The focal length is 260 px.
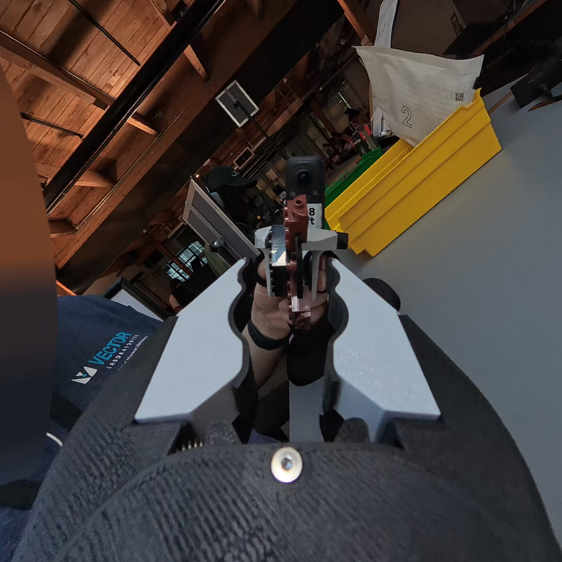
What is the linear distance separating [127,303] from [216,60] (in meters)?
5.215

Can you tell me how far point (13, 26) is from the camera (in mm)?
2312

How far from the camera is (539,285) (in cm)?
20.1

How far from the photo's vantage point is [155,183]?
4994mm

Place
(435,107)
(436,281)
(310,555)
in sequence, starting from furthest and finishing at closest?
(435,107), (436,281), (310,555)

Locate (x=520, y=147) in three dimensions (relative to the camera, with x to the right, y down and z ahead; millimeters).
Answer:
(358, -198, 378)

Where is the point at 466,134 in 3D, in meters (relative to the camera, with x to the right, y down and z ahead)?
(0.294, -0.231, 0.404)

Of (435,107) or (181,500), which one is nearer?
(181,500)

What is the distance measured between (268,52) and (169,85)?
1.713 meters

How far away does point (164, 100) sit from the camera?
14.960ft

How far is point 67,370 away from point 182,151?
5.393 metres

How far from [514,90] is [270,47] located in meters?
5.232

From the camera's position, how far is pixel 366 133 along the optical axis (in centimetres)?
101.2

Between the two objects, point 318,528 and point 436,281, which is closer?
point 318,528

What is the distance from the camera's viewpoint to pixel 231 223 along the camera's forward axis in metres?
0.705

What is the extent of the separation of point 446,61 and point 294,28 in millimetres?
5459

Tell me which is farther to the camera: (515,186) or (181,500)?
(515,186)

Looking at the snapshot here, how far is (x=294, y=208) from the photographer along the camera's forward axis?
13.3cm

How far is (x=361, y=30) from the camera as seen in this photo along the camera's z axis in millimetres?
4262

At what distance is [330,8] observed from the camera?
4217mm

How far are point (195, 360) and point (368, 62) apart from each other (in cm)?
64.9

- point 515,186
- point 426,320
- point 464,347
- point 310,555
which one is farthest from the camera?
point 515,186

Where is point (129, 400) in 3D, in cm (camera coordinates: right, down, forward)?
(-3.8, 3.0, 6.7)
